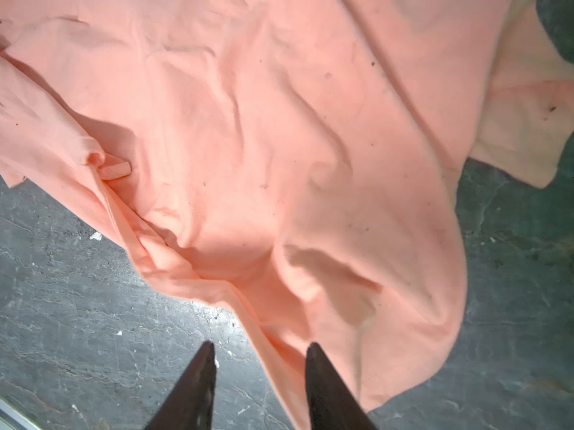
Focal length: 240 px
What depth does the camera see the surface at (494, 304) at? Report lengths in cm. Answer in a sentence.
It's about 20.2 centimeters away.
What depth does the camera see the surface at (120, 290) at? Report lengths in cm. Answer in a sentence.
It's about 21.4 centimeters away.
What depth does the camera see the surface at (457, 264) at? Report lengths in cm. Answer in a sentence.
It's about 19.5 centimeters away.
